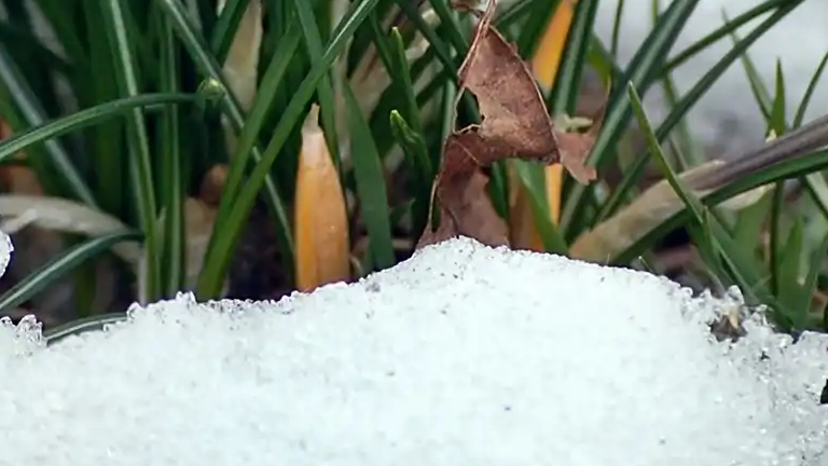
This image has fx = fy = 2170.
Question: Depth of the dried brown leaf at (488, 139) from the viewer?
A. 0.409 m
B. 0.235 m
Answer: B

